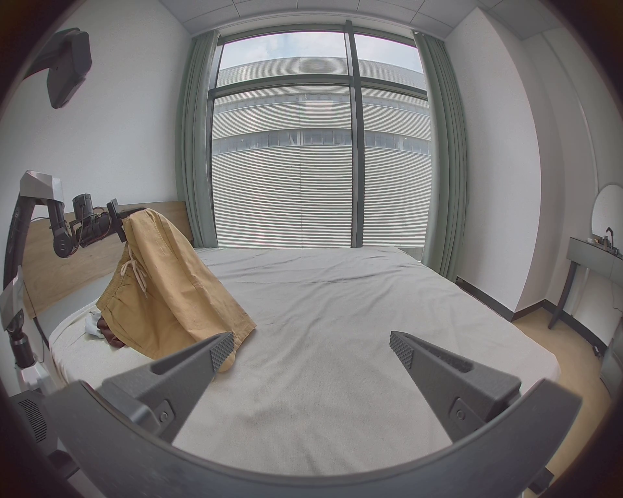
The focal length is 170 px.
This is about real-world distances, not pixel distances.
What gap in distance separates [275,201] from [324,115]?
96.5 cm

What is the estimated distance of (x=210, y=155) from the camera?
1382mm

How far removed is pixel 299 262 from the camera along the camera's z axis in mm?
1118

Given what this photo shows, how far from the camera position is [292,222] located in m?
1.58

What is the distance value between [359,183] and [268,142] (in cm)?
93.0

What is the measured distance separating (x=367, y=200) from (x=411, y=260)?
65.3cm

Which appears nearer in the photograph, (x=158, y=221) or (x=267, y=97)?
(x=158, y=221)

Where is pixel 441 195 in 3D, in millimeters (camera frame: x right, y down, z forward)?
(1189, -496, 1255)

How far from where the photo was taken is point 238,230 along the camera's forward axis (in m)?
1.58

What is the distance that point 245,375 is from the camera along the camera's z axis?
0.33 m

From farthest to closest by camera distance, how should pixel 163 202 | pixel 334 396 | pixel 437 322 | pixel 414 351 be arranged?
1. pixel 163 202
2. pixel 437 322
3. pixel 334 396
4. pixel 414 351

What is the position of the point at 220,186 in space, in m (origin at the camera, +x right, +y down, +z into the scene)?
(-0.906, -0.622, 1.481)

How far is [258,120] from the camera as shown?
4.388 feet

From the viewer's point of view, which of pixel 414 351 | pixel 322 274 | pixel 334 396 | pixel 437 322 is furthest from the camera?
pixel 322 274

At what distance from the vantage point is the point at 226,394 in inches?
10.85

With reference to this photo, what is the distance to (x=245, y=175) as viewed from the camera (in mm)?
1465

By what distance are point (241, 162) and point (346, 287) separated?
147.7cm

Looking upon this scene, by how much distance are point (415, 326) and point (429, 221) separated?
129.7cm

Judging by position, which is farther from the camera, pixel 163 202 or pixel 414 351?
pixel 163 202

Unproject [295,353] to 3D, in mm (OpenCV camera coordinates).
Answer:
(-42, 281, 406)

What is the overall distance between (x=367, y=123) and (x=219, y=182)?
1.51m

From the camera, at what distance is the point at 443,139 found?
3.679ft
